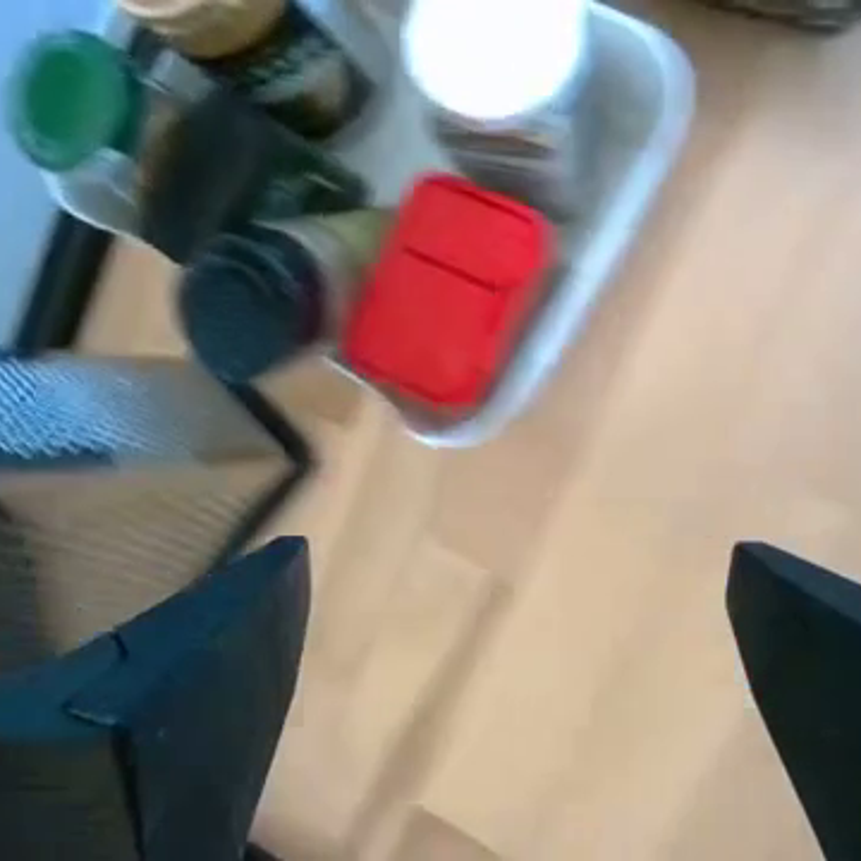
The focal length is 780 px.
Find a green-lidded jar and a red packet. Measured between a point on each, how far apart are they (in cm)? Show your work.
Green-lidded jar: at (65, 96), depth: about 24.0 cm
Red packet: at (443, 285), depth: about 23.8 cm
Offset across the image: about 13.3 cm
Depth offset = 24.0 - 23.8 = 0.2 cm
Straight-line distance = sqrt(offset across the image^2 + depth offset^2) = sqrt(13.3^2 + 0.2^2) = 13.3 cm
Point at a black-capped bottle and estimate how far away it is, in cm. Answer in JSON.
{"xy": [242, 304], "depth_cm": 22.9}
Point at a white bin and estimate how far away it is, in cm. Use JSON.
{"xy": [594, 228], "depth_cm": 23.8}
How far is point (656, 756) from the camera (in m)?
0.301
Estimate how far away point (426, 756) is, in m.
0.326
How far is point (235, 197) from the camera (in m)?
0.253
